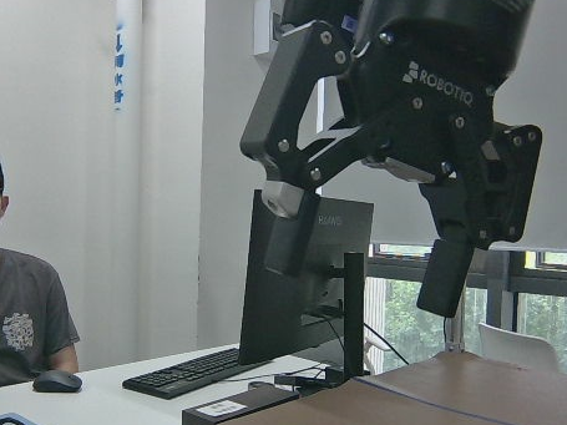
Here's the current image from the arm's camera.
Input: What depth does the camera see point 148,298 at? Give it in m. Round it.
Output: 2.5
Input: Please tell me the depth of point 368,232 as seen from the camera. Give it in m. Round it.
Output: 1.4
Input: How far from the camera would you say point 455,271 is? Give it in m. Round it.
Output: 0.3
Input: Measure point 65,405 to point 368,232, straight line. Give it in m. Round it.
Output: 0.8
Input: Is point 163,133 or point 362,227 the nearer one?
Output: point 362,227
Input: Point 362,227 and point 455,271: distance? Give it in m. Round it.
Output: 1.1
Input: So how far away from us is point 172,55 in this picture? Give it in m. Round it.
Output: 2.5
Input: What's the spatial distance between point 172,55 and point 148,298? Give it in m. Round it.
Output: 1.1
